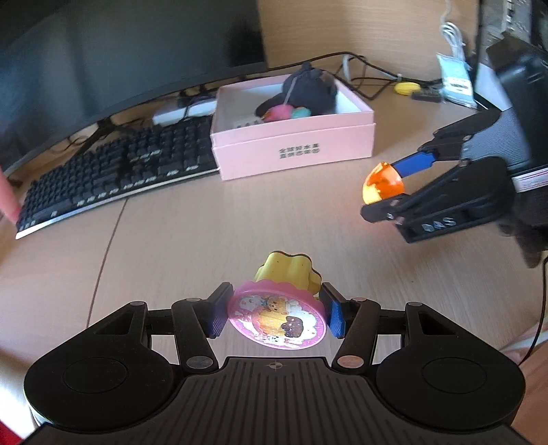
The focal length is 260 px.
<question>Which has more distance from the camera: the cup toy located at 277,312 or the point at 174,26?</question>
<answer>The point at 174,26.</answer>
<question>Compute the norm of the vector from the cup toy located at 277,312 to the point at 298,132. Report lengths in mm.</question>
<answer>227 millimetres.</answer>
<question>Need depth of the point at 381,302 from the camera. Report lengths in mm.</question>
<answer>196 millimetres.</answer>
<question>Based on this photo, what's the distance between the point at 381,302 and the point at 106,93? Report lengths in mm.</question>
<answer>517 millimetres.</answer>
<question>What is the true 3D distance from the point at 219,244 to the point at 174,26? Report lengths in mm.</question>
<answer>352 millimetres.</answer>
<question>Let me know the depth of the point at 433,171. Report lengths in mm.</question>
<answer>294 millimetres.</answer>
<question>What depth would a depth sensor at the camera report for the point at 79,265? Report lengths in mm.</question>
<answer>260 millimetres.</answer>
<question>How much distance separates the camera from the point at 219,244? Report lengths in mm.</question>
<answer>258 millimetres.</answer>
